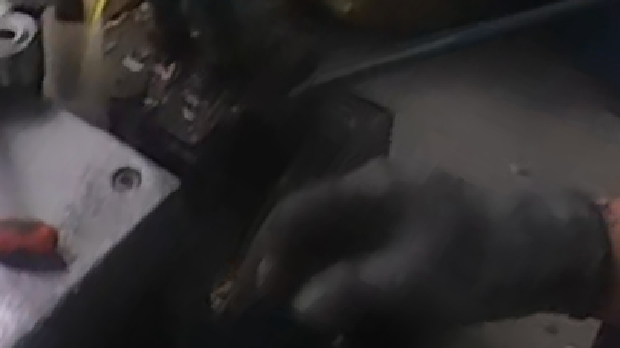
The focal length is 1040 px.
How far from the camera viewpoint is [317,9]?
1312 millimetres

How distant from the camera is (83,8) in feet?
2.501

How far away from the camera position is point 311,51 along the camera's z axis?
0.906m

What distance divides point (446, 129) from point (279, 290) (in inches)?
31.83

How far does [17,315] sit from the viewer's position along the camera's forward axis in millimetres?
599

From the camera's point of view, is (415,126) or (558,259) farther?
(415,126)

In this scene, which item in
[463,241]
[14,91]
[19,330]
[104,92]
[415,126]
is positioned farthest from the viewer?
[415,126]

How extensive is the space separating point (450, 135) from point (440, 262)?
820 millimetres

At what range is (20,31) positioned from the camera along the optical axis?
690 millimetres

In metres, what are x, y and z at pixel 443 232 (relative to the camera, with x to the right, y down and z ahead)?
(0.057, 0.025, 0.450)

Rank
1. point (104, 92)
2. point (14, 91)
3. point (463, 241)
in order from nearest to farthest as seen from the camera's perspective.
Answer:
point (463, 241)
point (14, 91)
point (104, 92)

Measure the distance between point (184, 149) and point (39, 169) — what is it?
14.4cm

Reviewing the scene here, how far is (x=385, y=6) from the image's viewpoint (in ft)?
4.255

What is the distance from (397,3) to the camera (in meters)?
1.295

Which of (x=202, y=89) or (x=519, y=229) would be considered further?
(x=202, y=89)

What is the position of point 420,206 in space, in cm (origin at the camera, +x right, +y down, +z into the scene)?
(4.8, 1.4, 45.7)

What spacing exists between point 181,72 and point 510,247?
45.6cm

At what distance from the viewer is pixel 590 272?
0.458 meters

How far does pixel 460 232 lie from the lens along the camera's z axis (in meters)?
0.451

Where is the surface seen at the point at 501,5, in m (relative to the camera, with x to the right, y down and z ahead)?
(0.232, -0.204, 1.280)

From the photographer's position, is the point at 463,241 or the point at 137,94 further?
the point at 137,94

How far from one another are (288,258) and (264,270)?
13 millimetres

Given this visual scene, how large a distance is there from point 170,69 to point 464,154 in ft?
1.734
